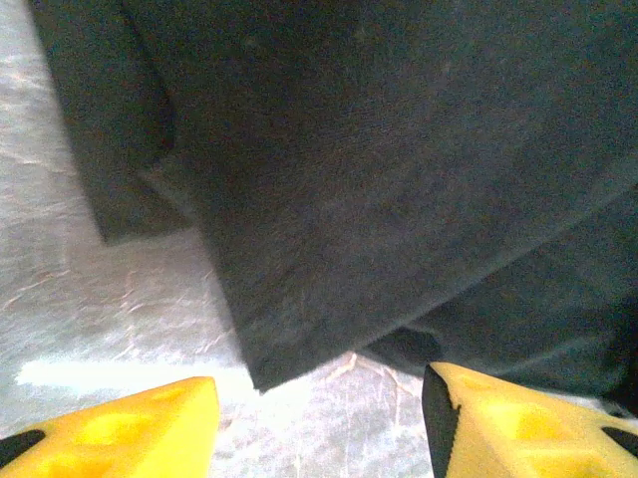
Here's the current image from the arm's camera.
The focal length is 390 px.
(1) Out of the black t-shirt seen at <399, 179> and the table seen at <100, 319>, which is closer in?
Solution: the table
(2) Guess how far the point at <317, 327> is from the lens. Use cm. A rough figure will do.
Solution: 15 cm
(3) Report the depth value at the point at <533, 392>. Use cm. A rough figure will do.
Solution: 7 cm
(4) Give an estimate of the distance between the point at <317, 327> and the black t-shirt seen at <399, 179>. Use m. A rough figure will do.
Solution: 0.06 m
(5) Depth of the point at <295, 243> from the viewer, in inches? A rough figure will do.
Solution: 5 in
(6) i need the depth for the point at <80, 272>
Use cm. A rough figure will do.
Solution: 11 cm
